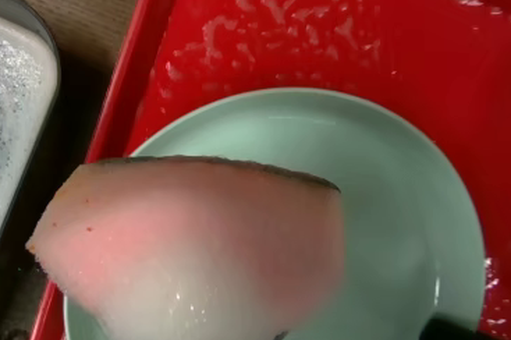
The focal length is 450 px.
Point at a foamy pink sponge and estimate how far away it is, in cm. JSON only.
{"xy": [195, 245], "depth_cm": 7.6}
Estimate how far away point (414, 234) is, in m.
0.212
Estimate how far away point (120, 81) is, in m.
0.176
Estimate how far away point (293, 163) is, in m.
0.201
